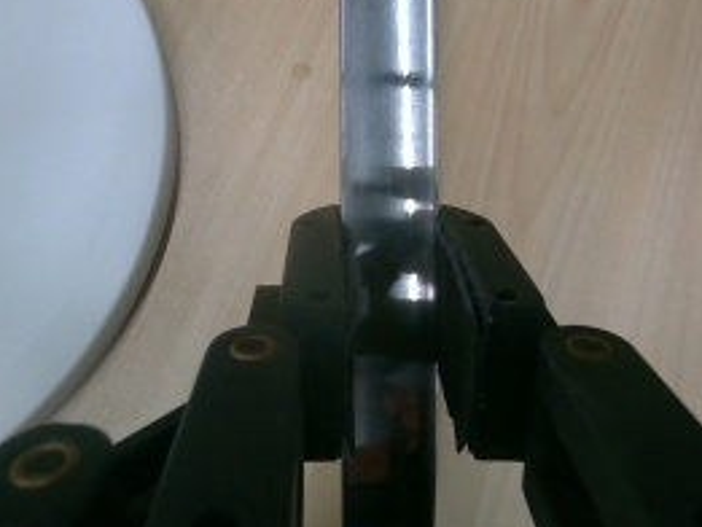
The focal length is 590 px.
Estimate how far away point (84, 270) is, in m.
0.155
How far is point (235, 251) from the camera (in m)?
0.170
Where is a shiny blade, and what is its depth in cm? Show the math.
Location: (396, 396)
Endpoints: (342, 216), (434, 216)
Span in the image = 434 - 342 = 92 px
Physical span ≈ 1.4 cm
Distance from the camera = focal length × physical span / span in the image = 590 × 1.4 / 92 = 9.0 cm
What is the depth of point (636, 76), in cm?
19.5
